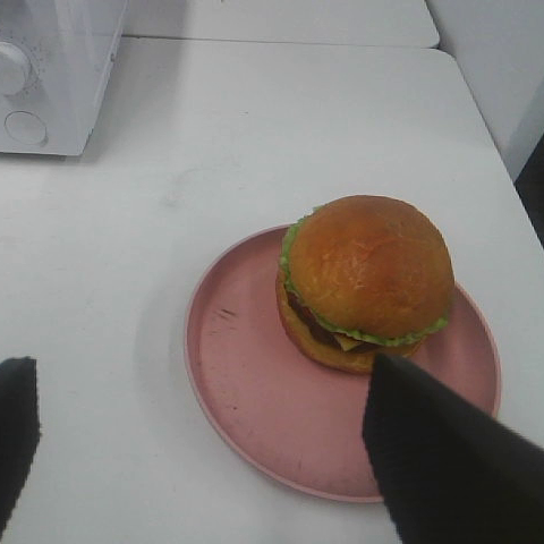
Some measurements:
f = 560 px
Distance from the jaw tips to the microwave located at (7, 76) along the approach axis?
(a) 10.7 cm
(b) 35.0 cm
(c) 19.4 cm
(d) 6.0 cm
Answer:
(b) 35.0 cm
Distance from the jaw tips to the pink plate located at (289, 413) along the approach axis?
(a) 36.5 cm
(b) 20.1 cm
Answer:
(b) 20.1 cm
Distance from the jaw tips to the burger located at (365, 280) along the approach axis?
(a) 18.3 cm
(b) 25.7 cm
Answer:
(a) 18.3 cm
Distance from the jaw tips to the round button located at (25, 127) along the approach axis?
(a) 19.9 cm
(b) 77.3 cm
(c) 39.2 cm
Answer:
(c) 39.2 cm
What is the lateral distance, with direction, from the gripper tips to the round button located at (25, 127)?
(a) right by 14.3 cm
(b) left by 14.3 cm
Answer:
(b) left by 14.3 cm
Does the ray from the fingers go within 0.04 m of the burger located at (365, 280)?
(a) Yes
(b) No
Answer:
(b) No
